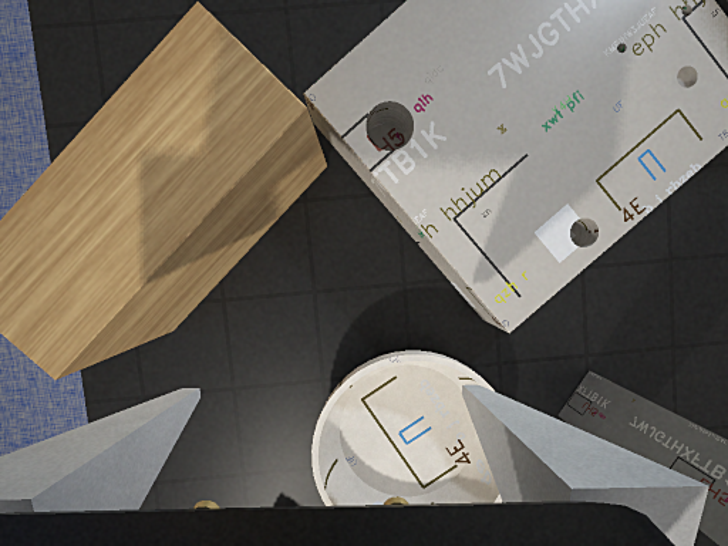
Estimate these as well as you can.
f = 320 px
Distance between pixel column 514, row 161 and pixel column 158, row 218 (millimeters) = 162
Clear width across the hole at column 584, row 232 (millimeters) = 15
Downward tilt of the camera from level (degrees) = 86
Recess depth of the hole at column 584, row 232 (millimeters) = 13
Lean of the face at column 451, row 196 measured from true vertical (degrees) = 90
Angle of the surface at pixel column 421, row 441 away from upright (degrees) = 90
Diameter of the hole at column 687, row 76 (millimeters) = 11
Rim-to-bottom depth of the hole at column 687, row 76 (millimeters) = 3
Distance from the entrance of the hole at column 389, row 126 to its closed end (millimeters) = 28
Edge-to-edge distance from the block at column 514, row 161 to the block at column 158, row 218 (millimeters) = 11
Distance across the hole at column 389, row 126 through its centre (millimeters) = 24
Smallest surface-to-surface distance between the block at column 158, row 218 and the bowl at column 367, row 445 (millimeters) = 92
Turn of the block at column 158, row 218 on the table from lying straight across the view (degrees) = 46
